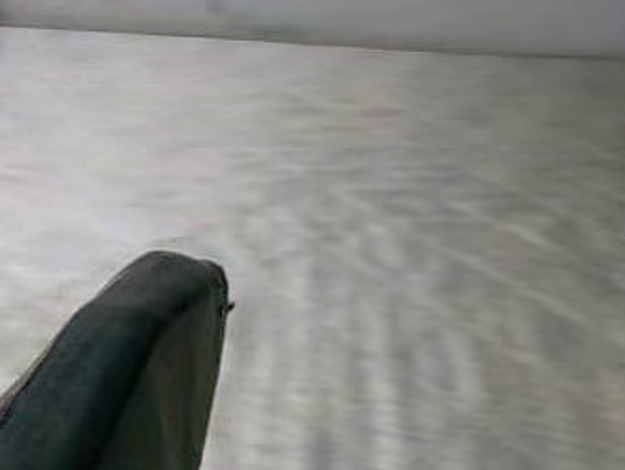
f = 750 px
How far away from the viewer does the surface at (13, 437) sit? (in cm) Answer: 6.4 cm.
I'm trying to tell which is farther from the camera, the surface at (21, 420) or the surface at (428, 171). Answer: The surface at (428, 171).
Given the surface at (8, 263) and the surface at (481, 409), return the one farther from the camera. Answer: The surface at (8, 263).
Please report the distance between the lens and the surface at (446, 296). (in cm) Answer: 73.9 cm.
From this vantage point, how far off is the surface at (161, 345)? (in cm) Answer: 7.8 cm.
